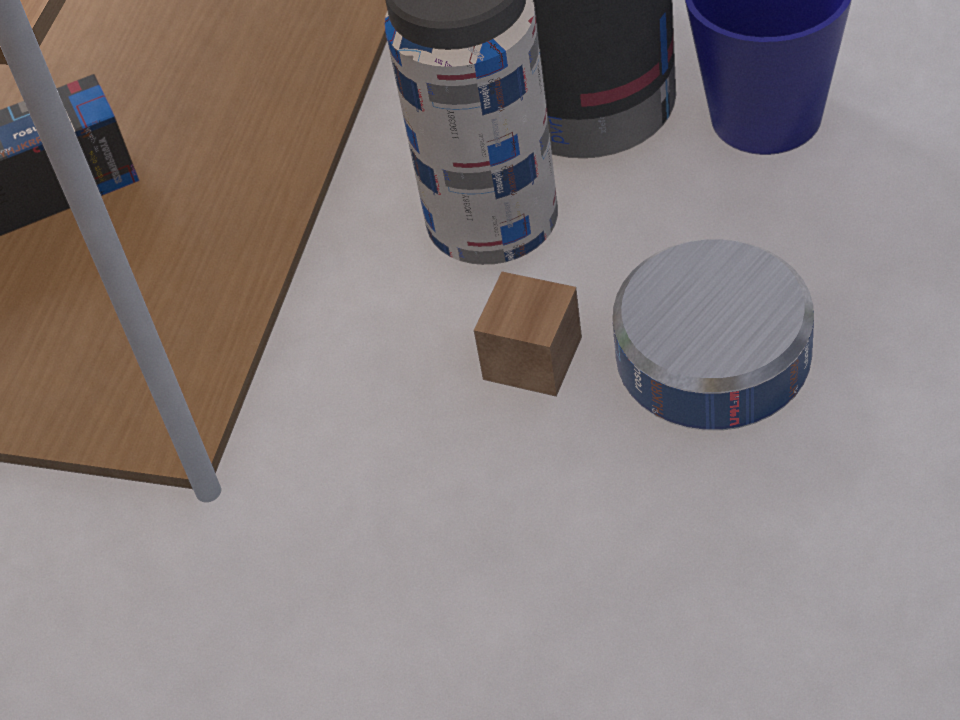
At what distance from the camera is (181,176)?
86.1 centimetres

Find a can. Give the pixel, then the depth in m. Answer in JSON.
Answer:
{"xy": [713, 334], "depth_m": 0.724}

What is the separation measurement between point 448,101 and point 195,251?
170mm

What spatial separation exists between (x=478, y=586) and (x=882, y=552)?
0.16 meters

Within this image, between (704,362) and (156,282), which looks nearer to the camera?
(704,362)

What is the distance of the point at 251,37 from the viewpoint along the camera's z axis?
0.92 metres

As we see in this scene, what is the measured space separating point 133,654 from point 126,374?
0.464 feet

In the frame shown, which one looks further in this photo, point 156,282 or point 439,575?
point 156,282

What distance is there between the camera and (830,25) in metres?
0.77

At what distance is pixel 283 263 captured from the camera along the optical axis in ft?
2.68

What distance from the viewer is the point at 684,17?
903 millimetres

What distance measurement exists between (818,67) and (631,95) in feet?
0.29

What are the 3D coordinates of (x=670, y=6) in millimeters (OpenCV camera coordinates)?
(89, -164, 805)

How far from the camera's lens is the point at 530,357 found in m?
0.74

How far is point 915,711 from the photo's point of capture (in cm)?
64.6

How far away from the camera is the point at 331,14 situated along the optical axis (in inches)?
36.45

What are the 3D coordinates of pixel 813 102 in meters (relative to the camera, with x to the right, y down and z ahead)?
(0.156, -0.120, 0.810)

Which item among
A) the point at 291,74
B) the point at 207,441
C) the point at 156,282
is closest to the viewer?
the point at 207,441
